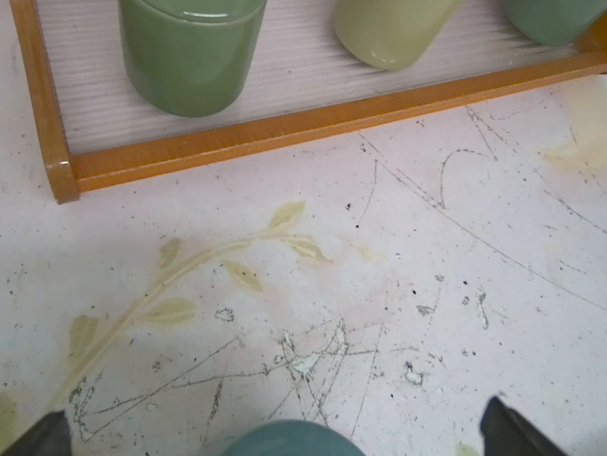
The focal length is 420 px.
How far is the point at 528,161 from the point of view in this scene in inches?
13.73

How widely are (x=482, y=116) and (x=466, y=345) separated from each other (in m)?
0.180

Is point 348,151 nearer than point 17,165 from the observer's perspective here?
No

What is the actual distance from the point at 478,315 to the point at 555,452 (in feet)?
0.680

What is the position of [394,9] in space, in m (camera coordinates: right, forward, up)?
(0.058, 0.271, 0.134)

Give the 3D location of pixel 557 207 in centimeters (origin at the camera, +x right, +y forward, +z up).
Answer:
(19.4, 33.8, 1.6)

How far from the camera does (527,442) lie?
8.6cm

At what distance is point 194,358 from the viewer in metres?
0.220

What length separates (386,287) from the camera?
0.268 m

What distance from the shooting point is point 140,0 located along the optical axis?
0.181 m

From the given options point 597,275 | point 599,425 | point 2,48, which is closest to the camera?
point 2,48

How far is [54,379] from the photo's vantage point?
0.198 meters

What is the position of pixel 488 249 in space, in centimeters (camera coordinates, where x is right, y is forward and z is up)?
(12.6, 30.2, -1.2)

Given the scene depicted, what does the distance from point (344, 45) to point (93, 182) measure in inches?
7.91

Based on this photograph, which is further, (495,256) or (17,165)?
(495,256)

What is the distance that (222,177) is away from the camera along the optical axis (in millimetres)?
262

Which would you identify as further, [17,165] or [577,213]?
[577,213]

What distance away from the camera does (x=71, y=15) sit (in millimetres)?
267

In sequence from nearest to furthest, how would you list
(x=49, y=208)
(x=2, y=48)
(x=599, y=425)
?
(x=49, y=208)
(x=2, y=48)
(x=599, y=425)

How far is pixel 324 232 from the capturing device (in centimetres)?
26.9

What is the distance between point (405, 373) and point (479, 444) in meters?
0.052

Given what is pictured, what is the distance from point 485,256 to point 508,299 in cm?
2.9

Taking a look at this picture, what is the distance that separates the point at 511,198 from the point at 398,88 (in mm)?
114
